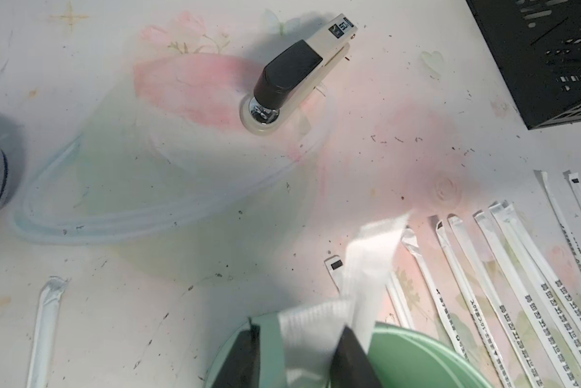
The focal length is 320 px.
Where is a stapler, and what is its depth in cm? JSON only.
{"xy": [290, 76], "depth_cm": 25.6}
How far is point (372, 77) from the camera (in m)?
0.360
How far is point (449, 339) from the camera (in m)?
0.279
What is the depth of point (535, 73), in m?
0.394
